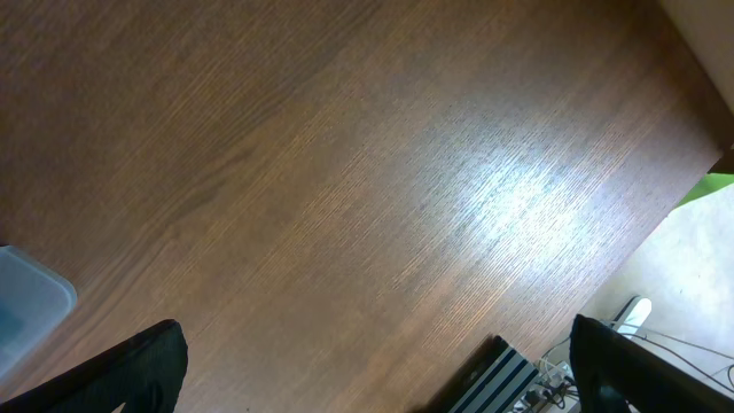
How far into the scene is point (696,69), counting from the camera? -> 395 millimetres
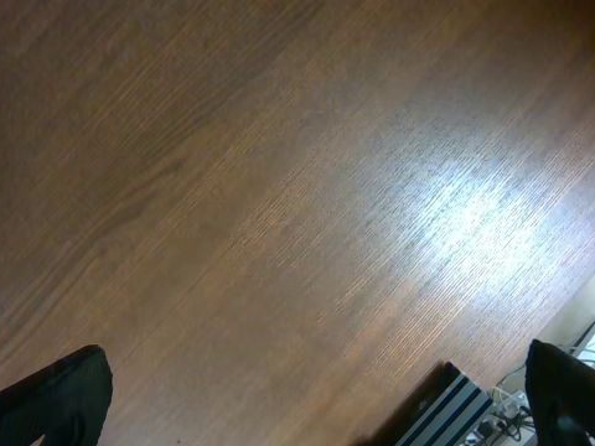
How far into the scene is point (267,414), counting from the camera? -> 384 millimetres
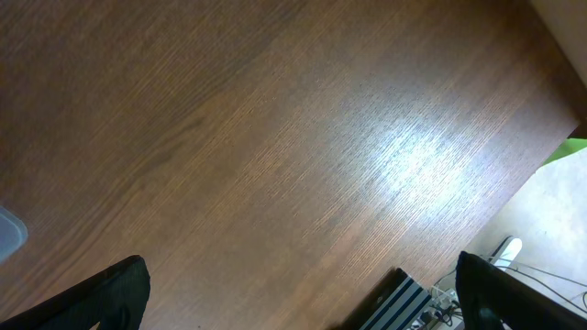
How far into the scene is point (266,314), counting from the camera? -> 386 millimetres
